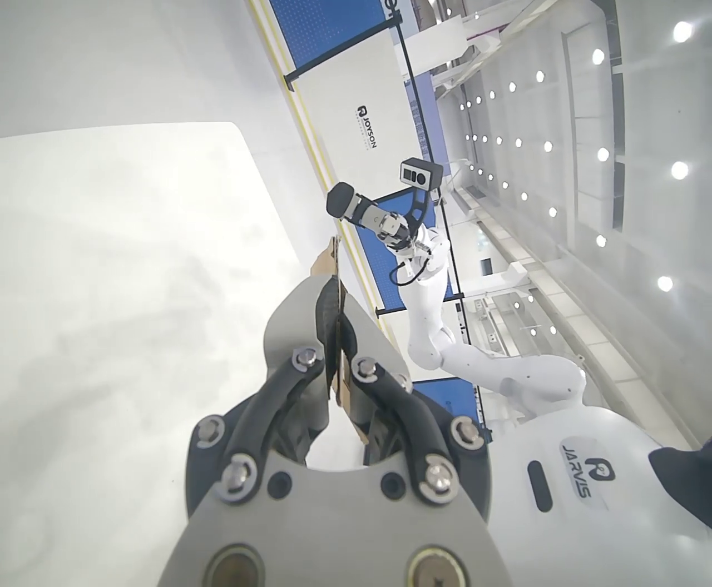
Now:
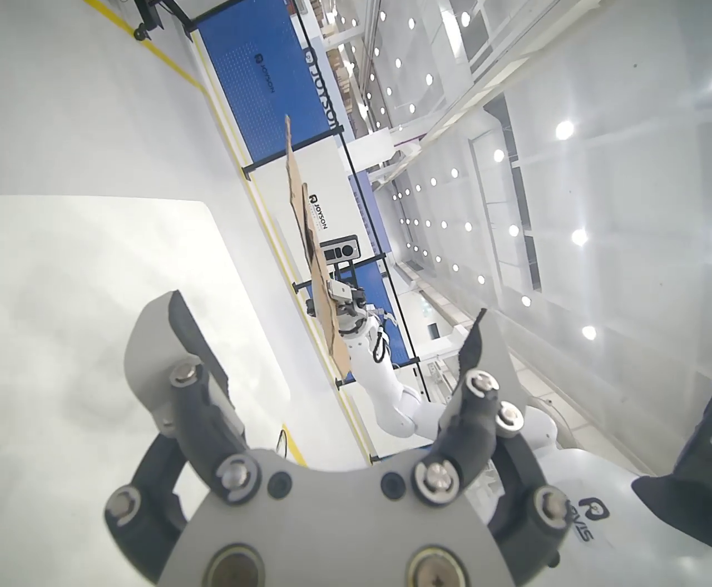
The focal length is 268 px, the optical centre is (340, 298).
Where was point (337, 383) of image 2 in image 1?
[377, 312]
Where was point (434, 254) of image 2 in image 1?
[500, 179]
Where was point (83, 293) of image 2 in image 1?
[120, 225]
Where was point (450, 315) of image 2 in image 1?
[509, 251]
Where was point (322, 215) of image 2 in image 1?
[371, 131]
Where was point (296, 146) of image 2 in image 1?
[345, 44]
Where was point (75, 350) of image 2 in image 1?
[120, 277]
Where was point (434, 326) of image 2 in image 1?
[487, 261]
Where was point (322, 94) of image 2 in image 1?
out of view
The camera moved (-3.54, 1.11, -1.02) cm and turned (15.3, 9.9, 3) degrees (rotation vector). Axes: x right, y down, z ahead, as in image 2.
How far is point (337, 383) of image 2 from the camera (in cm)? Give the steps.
Same point in image 1: (377, 312)
Lens distortion: small
With the camera's turn undone = (377, 312) rotated by (-15.3, -9.9, -3) degrees = (334, 385)
Disparity in x = 334 - 337 = -3 px, too small to triangulate
Depth by eye ≈ 366.6 cm
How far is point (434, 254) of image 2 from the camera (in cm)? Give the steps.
Same point in image 1: (500, 179)
Lens distortion: small
With the camera's turn undone = (500, 179) rotated by (-15.3, -9.9, -3) degrees = (430, 257)
Disparity in x = 430 - 434 = -4 px, too small to triangulate
Depth by eye ≈ 738.8 cm
